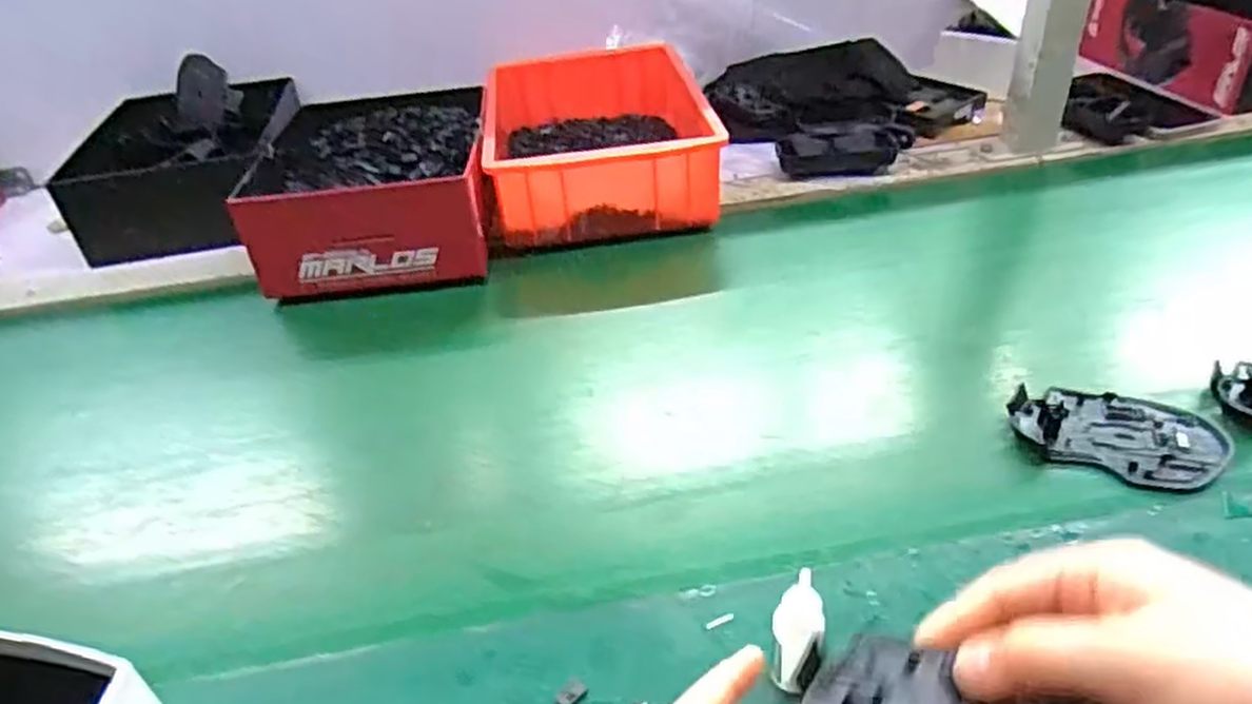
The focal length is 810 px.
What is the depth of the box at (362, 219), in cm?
74.3
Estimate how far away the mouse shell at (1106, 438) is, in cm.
48.7
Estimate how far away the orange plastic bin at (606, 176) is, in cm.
79.4
